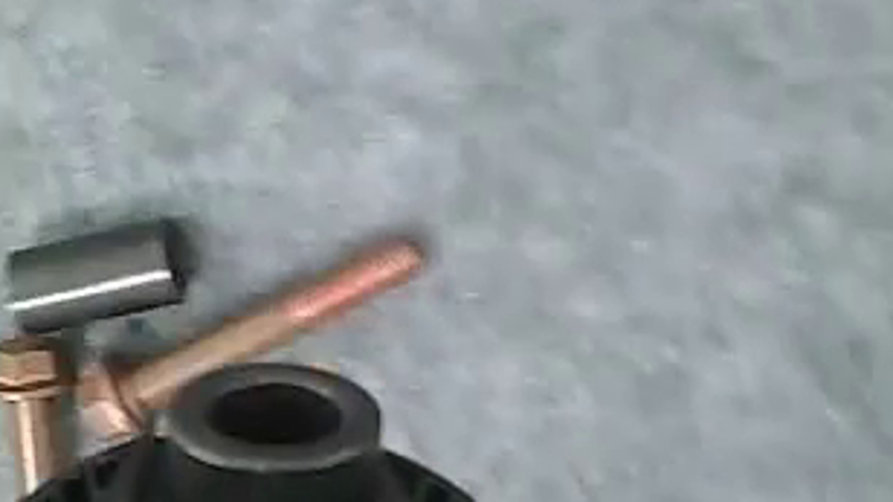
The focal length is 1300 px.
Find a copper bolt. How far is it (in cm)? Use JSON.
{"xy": [120, 401], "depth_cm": 26.4}
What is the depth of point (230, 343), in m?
0.27
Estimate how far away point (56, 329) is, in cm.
27.0
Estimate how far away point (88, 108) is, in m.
0.27
